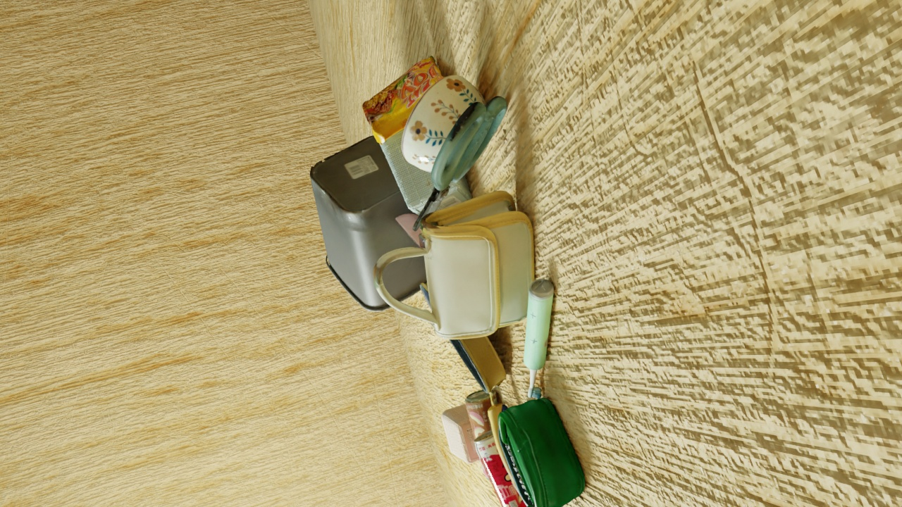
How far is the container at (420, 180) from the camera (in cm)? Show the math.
Edges: (390, 137), (421, 209)
Real span ≈ 11.1 cm
Apparent span = sqrt((421 - 390)^2 + (209 - 137)^2) = 78 px
Focal length ≈ 650 px
Distance = focal length * real span / apparent span = 650 * 11.1 / 78 = 92.5 cm
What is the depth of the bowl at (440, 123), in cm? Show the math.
Edges: (467, 80), (406, 161)
Real span ≈ 11.4 cm
Apparent span = sqrt((467 - 406)^2 + (161 - 80)^2) = 101 px
Distance = focal length * real span / apparent span = 650 * 11.4 / 101 = 73.4 cm
